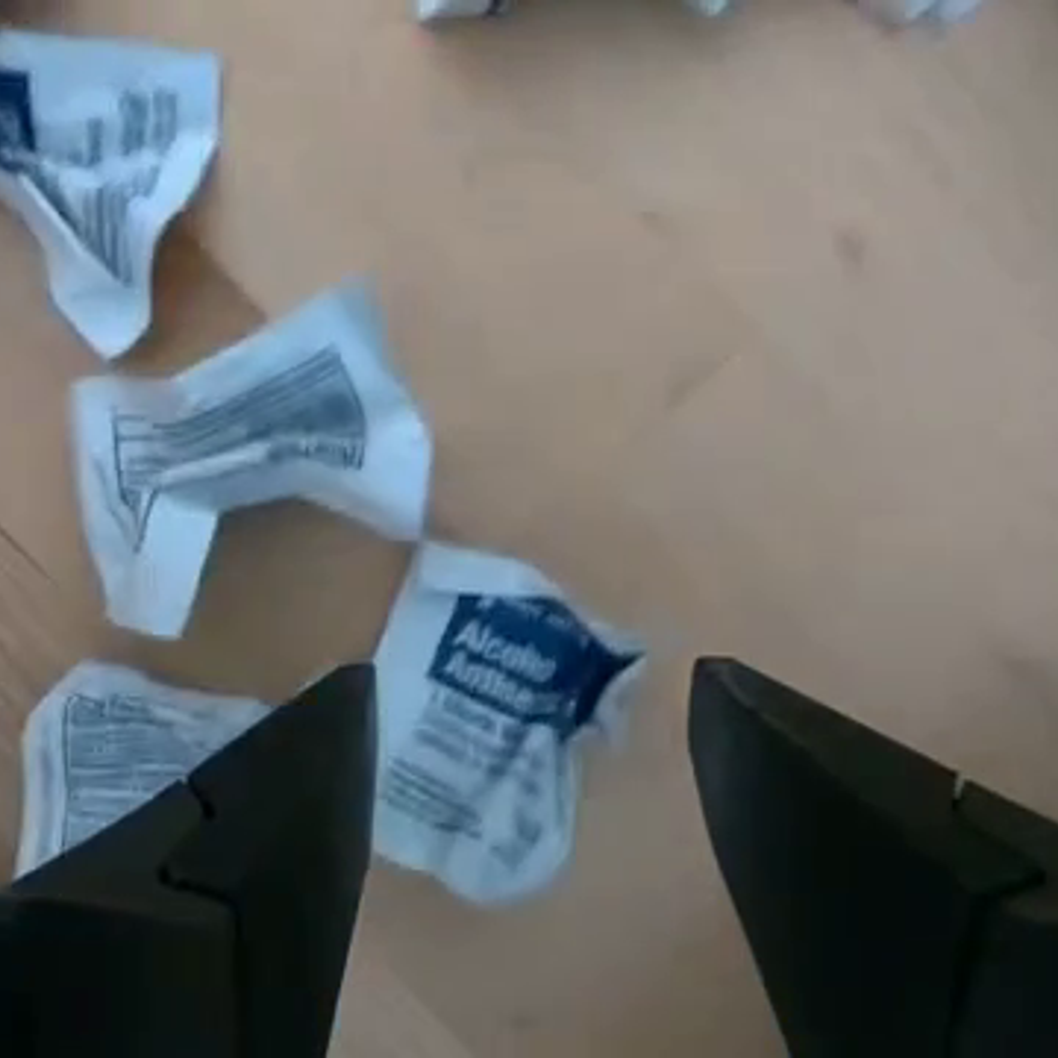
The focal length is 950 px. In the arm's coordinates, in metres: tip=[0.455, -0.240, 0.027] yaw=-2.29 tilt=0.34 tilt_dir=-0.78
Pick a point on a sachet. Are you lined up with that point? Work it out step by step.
Sachet: at (489, 715)
Spot straight below the gripper: (521, 675)
Error right in the picture ≈ -0.004 m
Error up in the picture ≈ -0.006 m
Picture right, in the arm's axes = (cos(yaw), sin(yaw)) = (cos(-2.29), sin(-2.29)) = (-0.659, -0.752)
Picture up, in the arm's axes = (-sin(yaw), cos(yaw)) = (0.752, -0.659)
Move = error right · picture right + error up · picture up = -0.004 · (-0.659, -0.752) + (-0.006) · (0.752, -0.659) = (-0.002, 0.007) m
Target = tip + move = (0.455, -0.240) + (-0.002, 0.007) = (0.453, -0.233) m
Distance to move = √((-0.002)² + 0.007²) = 0.007 m
Lined up (within 0.02 m)? 0.007 < 0.02, so yes
